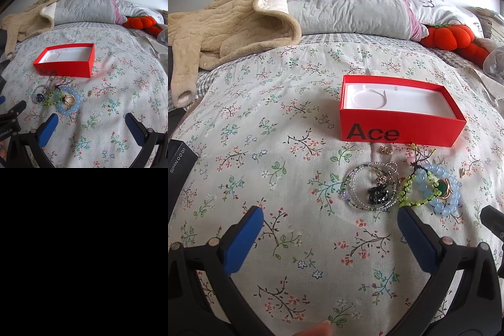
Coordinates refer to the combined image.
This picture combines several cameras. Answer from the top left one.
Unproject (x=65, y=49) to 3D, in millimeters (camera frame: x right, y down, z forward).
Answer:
(-66, -115, 246)

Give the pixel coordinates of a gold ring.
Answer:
(70, 99)

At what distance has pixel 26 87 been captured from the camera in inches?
9.00

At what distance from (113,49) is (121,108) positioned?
23.9 centimetres

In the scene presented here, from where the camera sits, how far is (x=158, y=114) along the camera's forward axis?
4.91 inches

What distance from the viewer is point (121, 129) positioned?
0.129 metres

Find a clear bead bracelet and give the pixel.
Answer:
[35, 93]

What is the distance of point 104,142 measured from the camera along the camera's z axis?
11.7 cm

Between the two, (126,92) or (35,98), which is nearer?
(126,92)

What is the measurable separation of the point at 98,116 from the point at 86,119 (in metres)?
0.026

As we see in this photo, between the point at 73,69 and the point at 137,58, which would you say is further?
the point at 137,58

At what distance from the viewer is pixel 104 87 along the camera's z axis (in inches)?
7.64

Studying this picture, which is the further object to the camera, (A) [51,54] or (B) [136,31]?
(B) [136,31]

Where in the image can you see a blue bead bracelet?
[77, 102]

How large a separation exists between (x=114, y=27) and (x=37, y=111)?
0.633 metres

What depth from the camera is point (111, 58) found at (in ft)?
0.833

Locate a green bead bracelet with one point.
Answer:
(49, 98)

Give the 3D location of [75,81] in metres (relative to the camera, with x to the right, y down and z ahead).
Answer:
(-0.023, -0.006, 0.210)

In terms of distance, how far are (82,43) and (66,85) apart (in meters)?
0.134

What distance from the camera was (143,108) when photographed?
14.8 centimetres

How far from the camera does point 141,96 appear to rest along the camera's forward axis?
0.166 meters
